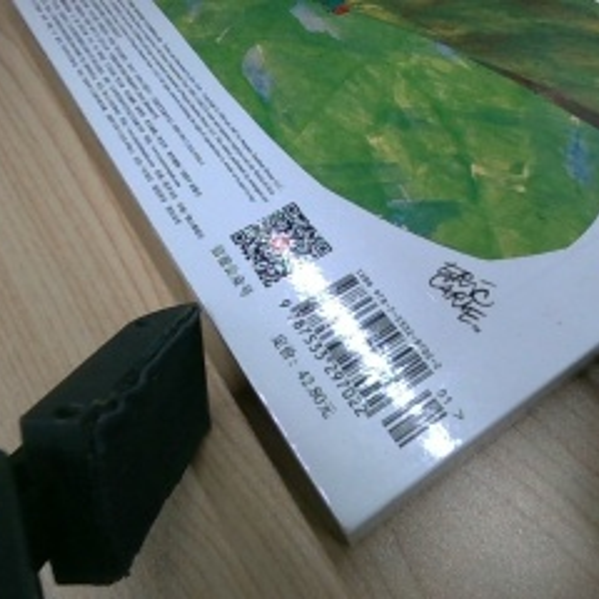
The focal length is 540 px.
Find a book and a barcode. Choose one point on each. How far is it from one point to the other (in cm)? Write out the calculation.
Book: at (440, 178), depth ≈ 9.7 cm
Barcode: at (378, 368), depth ≈ 8.1 cm
Offset across the image ≈ 3.4 cm
Depth offset = 9.7 - 8.1 = 1.6 cm
Distance = √(offset across the image² + depth offset²) = √(3.4² + 1.6²) = 3.8 cm
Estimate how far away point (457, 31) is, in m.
0.13
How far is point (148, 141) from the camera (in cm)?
12.0
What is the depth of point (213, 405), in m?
0.10
